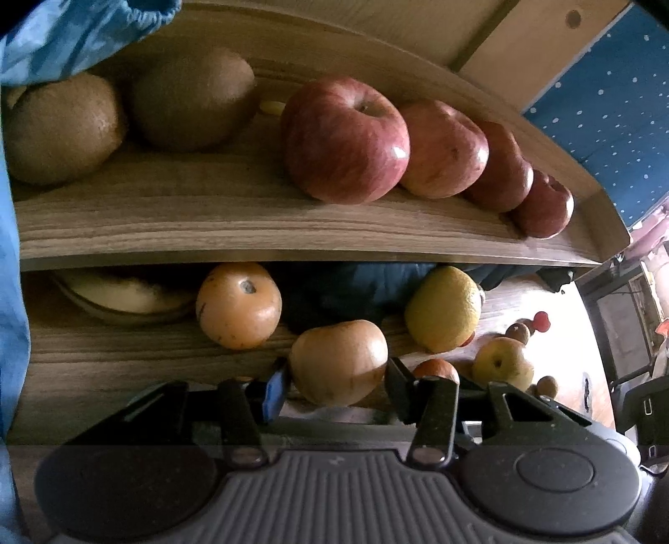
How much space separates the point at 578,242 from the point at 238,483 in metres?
0.469

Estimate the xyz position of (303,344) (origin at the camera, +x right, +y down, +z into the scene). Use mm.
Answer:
(-15, 26, 141)

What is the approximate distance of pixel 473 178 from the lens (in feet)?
0.551

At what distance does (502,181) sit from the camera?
0.635ft

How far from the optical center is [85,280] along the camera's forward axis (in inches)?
4.85

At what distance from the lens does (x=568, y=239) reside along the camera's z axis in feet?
1.035

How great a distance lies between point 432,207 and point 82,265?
204mm

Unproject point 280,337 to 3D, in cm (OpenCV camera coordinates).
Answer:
(-3.4, 3.1, 18.8)

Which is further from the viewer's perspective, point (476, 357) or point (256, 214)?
point (476, 357)

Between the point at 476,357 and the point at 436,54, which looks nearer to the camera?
the point at 436,54

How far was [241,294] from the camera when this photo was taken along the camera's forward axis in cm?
15.1

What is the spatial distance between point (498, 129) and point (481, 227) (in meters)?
0.079

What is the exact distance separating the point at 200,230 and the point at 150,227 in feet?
0.076

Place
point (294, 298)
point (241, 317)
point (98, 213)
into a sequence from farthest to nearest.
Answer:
point (294, 298) → point (241, 317) → point (98, 213)

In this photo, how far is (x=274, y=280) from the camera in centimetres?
17.0

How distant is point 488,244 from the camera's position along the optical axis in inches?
8.37

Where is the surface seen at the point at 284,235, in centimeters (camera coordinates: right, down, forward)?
(-2.4, -2.4, 14.0)

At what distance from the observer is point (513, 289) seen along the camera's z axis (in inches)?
12.68

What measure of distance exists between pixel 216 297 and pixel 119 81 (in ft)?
0.394

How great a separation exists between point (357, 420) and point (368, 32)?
241 millimetres

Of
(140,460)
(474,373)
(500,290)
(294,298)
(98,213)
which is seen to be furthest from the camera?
(500,290)

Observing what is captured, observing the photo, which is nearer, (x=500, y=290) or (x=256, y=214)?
(x=256, y=214)

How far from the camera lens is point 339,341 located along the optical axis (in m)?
0.136
